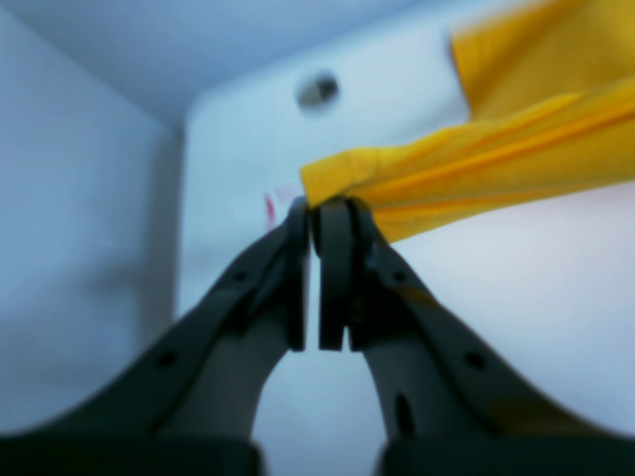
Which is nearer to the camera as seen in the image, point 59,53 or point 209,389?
point 209,389

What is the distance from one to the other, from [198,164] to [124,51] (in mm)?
197

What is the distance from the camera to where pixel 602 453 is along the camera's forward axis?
39 millimetres

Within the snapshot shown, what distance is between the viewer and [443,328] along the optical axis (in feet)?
0.224

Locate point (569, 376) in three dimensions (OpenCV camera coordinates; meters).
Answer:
(0.205, 0.113, 0.286)

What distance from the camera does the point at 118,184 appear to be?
600mm

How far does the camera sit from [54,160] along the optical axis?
51.3cm

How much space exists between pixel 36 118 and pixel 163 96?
20.1cm

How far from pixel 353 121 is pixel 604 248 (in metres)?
0.309

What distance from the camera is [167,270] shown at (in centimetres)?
66.5

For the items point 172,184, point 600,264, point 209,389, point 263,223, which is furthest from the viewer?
point 172,184

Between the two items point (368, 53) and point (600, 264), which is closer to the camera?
point (600, 264)

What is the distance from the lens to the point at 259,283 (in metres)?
0.085

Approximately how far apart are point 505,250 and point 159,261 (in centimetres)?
56.1

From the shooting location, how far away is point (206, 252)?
0.514m

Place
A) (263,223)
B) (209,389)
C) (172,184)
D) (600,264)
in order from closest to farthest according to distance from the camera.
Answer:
1. (209,389)
2. (600,264)
3. (263,223)
4. (172,184)

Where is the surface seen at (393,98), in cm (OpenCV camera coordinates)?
(9.7, -17.6, 45.5)

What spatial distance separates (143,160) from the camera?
2.126 ft

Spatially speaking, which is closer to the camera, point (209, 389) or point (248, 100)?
point (209, 389)

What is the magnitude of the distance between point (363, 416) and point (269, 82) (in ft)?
1.618

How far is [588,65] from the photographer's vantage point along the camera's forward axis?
333mm

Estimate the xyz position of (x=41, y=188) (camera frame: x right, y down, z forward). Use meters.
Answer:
(-0.375, -0.068, 0.493)

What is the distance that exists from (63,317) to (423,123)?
54.6 centimetres
